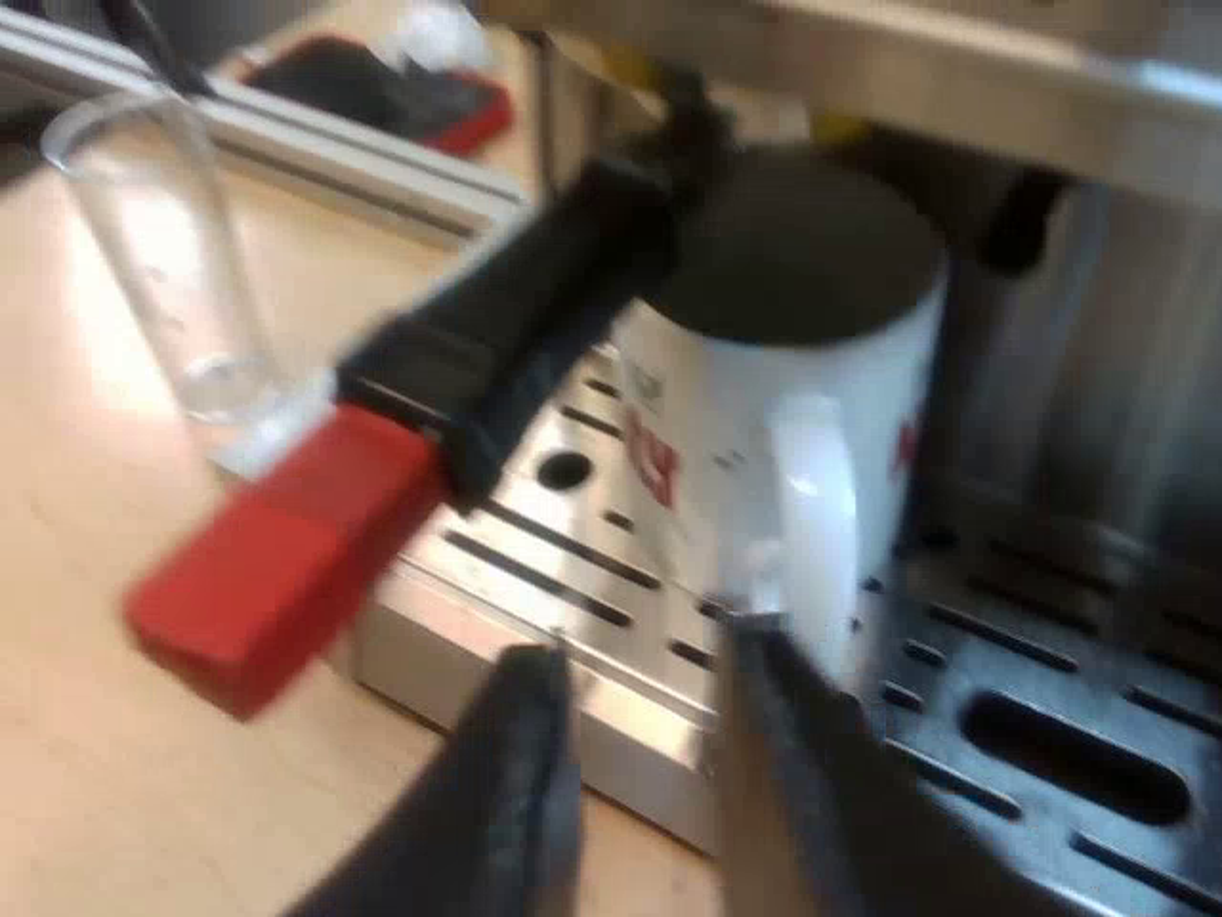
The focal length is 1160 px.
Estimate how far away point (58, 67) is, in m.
0.63
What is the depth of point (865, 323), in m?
0.26
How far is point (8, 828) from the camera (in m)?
0.35
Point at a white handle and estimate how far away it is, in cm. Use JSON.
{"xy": [816, 495], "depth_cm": 24.2}
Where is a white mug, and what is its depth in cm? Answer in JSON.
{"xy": [774, 405], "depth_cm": 26.5}
